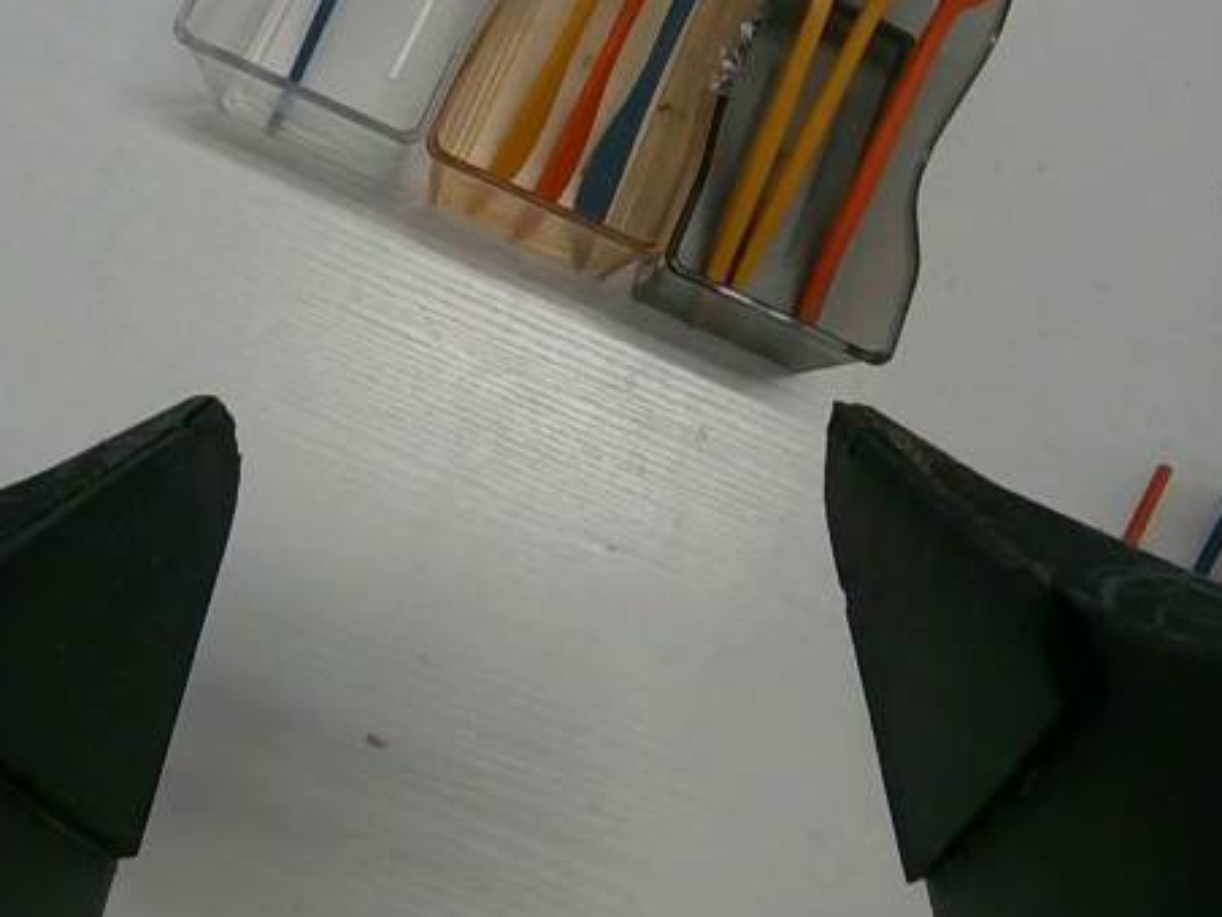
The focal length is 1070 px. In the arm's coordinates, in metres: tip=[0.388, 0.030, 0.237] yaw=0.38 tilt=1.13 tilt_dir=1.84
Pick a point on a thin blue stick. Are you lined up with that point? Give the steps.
Thin blue stick: at (612, 155)
Spot straight below the gripper: (405, 501)
Gap right in the picture ≈ 0.067 m
Gap up in the picture ≈ 0.121 m
Picture right, in the arm's axes = (cos(yaw), sin(yaw)) = (cos(0.38), sin(0.38)) = (0.929, 0.371)
Picture up, in the arm's axes = (-sin(yaw), cos(yaw)) = (-0.371, 0.929)
Move = gap right × picture right + gap up × picture up = 0.067 × (0.929, 0.371) + 0.121 × (-0.371, 0.929) = (0.017, 0.137) m
Goal = tip + move = (0.388, 0.030) + (0.017, 0.137) = (0.405, 0.167) m
Length of the move = √(0.017² + 0.137²) = 0.138 m
Lined up (within 0.02 m)? 0.138 ≥ 0.02, so no
